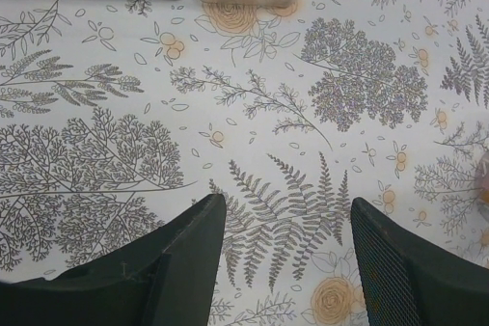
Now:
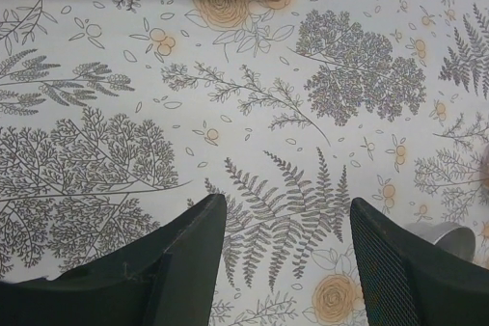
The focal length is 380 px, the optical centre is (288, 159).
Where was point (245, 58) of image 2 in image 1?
[251, 63]
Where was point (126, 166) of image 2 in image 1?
[134, 165]
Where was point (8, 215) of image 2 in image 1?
[18, 210]
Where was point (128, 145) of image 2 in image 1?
[136, 145]
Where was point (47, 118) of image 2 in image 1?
[59, 116]
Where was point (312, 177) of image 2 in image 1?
[314, 181]
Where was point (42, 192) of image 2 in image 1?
[52, 188]
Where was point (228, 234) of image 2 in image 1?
[230, 235]
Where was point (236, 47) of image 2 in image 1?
[243, 52]
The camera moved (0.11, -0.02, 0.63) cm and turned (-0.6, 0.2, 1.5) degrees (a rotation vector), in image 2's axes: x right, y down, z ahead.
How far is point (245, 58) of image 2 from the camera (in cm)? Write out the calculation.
Match in image 1: (251, 63)
Lens distortion: small
Without the rotation = (251, 63) rotated by (0.6, -0.2, -1.5) degrees = (247, 60)
Disparity in x = 247 − 245 = 2 px, too small to triangulate
Estimated depth ≈ 26.6 cm
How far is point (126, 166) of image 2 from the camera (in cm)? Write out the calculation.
Match in image 1: (134, 165)
Lens distortion: small
Without the rotation = (134, 165) rotated by (0.6, -0.2, -1.5) degrees = (133, 165)
Disparity in x = 133 − 126 = 7 px, too small to triangulate
Estimated depth ≈ 23.4 cm
